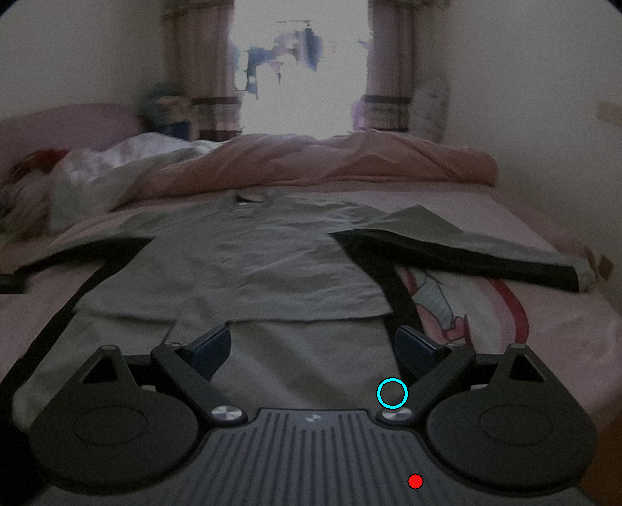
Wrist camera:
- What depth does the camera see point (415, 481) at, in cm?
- about 3.7cm
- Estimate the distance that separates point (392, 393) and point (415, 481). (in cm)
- about 22.2cm
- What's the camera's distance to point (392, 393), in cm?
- about 23.6cm
